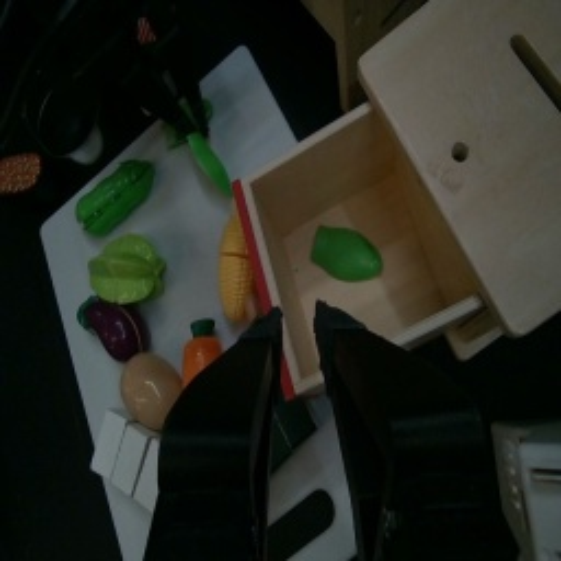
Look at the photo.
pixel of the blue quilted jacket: not in view
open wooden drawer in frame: 1
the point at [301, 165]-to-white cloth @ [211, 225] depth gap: can't see any white cloth
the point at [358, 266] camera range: 0.28 m
